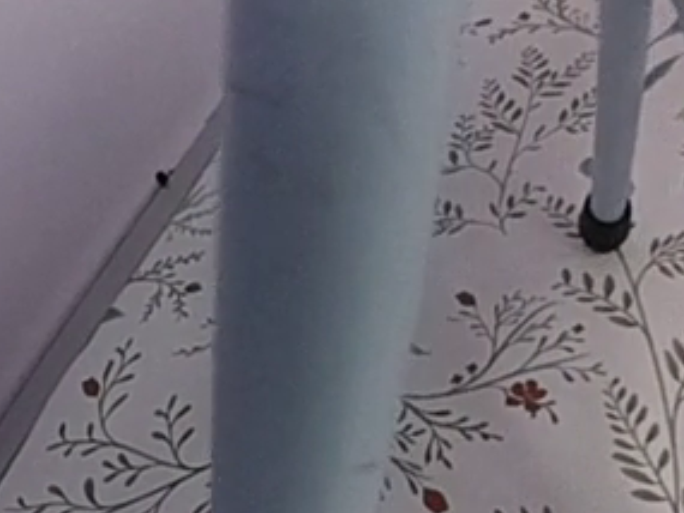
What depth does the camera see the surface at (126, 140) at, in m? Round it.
0.41 metres.
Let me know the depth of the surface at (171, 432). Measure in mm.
291 millimetres.
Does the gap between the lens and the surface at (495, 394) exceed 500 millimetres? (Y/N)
N.
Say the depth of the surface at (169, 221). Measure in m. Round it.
0.39 metres.
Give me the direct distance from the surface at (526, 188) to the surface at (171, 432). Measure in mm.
174 millimetres.
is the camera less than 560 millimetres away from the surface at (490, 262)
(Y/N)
Y.
